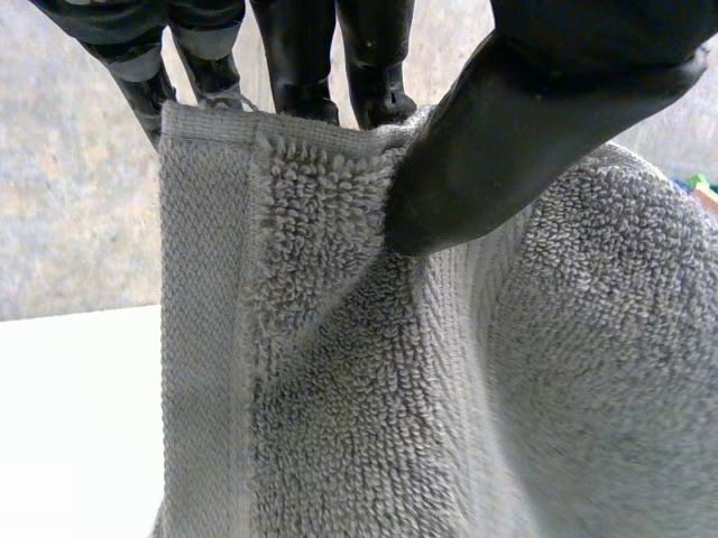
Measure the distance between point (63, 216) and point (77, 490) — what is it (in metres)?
0.387

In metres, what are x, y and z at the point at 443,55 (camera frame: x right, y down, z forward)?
(0.158, -0.411, 0.827)

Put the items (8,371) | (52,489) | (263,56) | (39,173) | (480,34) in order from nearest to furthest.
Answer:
(52,489), (8,371), (39,173), (263,56), (480,34)

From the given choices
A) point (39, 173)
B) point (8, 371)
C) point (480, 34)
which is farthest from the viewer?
point (480, 34)

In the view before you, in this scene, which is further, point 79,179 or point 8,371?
point 79,179

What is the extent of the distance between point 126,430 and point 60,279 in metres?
0.317

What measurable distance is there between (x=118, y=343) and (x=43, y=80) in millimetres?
321

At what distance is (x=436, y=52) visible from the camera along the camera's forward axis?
32.13 inches

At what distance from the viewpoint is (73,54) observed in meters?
0.520

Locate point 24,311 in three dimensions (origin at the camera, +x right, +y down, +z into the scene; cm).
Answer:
(-42.7, 4.9, 55.4)

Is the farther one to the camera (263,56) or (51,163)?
(263,56)

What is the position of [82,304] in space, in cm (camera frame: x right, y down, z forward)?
(-37.4, 4.3, 58.9)

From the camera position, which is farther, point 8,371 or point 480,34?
point 480,34

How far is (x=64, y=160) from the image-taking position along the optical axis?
1.772 feet

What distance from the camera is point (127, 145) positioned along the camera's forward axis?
1.884 feet

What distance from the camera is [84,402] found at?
0.387 meters

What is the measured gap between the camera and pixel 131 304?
2.049 feet

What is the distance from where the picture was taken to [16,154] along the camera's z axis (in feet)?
1.684

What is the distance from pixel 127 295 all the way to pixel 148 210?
4.91 inches

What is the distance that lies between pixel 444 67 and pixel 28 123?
0.674 m

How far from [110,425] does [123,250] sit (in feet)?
1.027

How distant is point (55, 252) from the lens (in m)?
0.558

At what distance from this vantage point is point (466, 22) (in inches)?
33.01
